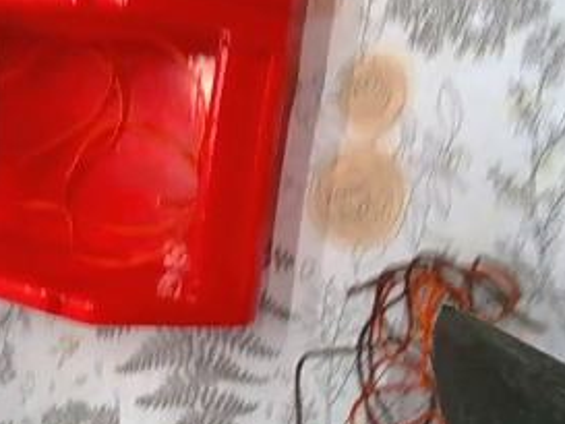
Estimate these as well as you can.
(1) Which one is more distant from the lens: the spot at [11, 183] or the spot at [388, 236]? Tell me briefly.
Solution: The farther one is the spot at [11, 183].
(2) Tell me if the spot at [528, 352] is farther away than the spot at [414, 183]. Yes or no?
Solution: No
(3) Estimate depth: the spot at [123, 406]. Use inches. Tell me briefly.
Solution: Looks like 14.6 inches.
(4) depth of the spot at [25, 81]
Use inches. Tell me briefly.
Solution: Close to 15.0 inches.
(5) How far is the spot at [40, 369] from me, looking through this camera? Use inches. Tell me briefly.
Solution: Estimated at 15.3 inches.
